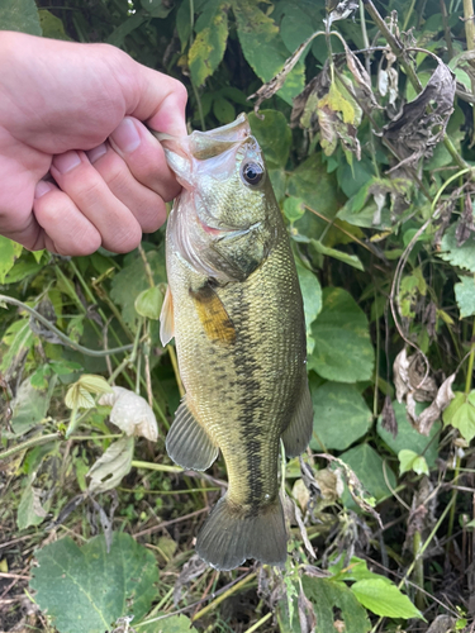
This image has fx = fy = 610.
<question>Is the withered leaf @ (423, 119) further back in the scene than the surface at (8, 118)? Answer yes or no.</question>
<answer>yes</answer>
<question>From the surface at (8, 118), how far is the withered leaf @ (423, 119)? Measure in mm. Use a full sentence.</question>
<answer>The 3D distance between the surface at (8, 118) and the withered leaf @ (423, 119) comes to 258 millimetres.</answer>
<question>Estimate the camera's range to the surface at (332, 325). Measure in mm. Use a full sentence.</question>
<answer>The surface at (332, 325) is at a depth of 564 millimetres.</answer>
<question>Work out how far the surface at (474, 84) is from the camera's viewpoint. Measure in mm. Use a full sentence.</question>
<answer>Along the camera's viewing axis, the surface at (474, 84) is 429 millimetres out.</answer>
